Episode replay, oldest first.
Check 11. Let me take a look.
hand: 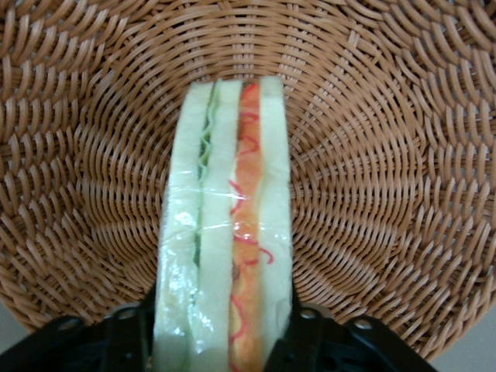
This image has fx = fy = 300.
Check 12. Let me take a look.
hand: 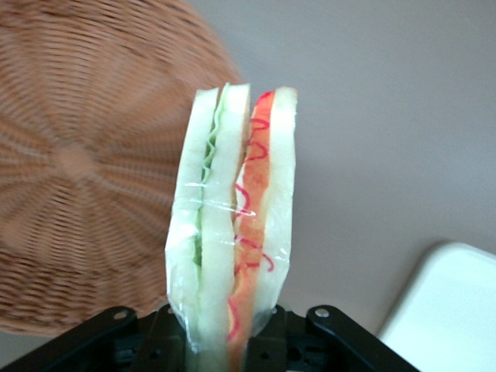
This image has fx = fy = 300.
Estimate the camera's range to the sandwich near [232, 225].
106 millimeters

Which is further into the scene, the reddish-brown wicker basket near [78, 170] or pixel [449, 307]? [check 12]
pixel [449, 307]

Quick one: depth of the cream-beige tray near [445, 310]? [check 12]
346 millimeters

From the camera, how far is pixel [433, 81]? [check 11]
157 millimeters

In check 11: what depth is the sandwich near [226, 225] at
110 millimeters

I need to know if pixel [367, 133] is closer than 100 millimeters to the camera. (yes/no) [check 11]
no

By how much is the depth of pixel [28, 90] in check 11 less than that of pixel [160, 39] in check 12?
75 millimeters

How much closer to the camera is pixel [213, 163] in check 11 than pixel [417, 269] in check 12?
209 millimeters

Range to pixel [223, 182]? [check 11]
116 millimeters

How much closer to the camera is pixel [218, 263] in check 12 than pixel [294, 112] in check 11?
71 millimeters

